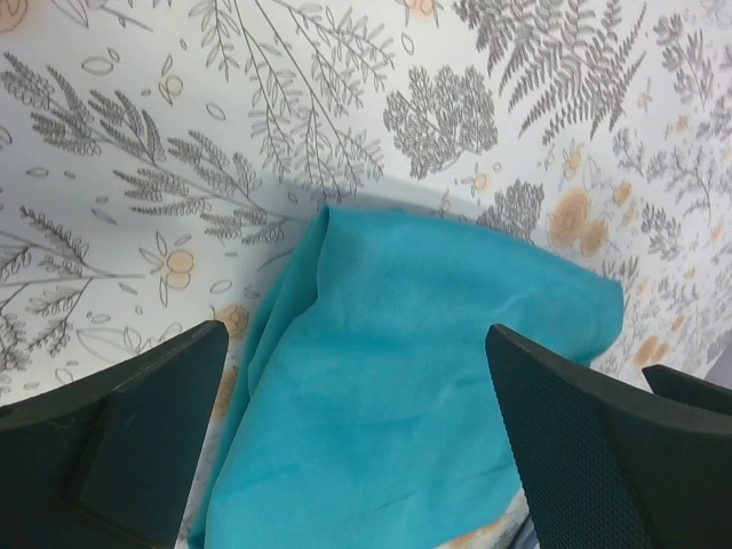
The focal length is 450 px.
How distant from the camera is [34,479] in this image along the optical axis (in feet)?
0.21

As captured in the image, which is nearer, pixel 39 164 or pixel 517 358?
pixel 517 358

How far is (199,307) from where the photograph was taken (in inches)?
7.70

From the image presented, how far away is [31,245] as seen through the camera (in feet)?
0.51

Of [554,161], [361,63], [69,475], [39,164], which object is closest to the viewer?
[69,475]

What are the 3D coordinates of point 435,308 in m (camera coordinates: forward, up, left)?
(0.214, -0.014, -0.037)

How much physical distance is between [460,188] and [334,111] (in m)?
0.09

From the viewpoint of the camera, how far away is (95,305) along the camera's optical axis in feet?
0.57

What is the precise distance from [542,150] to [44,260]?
256 mm

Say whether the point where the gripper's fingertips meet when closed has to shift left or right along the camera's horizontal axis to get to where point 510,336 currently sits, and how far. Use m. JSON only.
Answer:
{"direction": "right", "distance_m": 0.046}

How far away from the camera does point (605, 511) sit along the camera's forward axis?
0.256 feet

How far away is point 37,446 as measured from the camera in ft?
0.21

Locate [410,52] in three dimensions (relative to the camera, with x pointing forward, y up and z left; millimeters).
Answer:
(196, 100, -23)

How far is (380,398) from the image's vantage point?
23.0cm

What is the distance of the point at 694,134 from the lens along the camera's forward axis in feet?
1.13

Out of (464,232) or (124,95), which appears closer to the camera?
(124,95)

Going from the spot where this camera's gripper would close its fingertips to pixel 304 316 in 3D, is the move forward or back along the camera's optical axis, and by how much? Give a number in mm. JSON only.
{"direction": "forward", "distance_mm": 40}

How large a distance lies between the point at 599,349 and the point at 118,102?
302mm

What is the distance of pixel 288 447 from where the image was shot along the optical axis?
223mm

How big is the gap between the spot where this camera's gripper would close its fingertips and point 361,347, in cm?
6.1

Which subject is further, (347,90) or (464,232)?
(464,232)

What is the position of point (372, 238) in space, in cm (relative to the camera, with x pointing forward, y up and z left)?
(18.5, 1.7, -0.6)

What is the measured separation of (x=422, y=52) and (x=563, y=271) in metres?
0.15

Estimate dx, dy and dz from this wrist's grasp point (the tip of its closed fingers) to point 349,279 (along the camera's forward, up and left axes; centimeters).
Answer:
(3.6, 1.8, 0.2)

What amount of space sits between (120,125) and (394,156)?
0.383ft

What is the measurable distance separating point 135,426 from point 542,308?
0.761ft

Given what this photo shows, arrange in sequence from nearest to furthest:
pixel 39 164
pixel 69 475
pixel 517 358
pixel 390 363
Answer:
pixel 69 475, pixel 517 358, pixel 39 164, pixel 390 363
